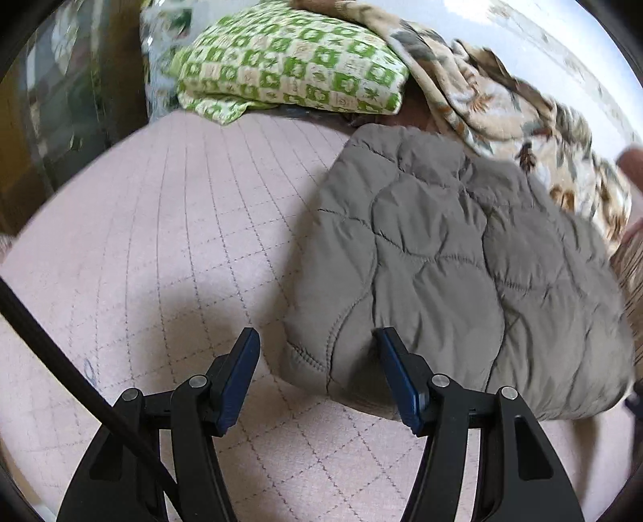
Input: i need the depth for the pink quilted mattress at <181, 241>
a. 218 millimeters
b. 58 millimeters
c. 113 millimeters
d. 420 millimeters
Output: a.
Input: I want the one farther from the camera, the spot at pixel <164, 190> or the spot at pixel <499, 304>.
a. the spot at pixel <499, 304>
b. the spot at pixel <164, 190>
Output: b.
Input: Can you estimate how far the spot at pixel <514, 280> is from the spot at pixel <499, 304>? Use millimetres.
Output: 23 millimeters
Input: Depth to the spot at pixel <527, 301>, please.
a. 120 millimeters
b. 65 millimeters
Output: a.
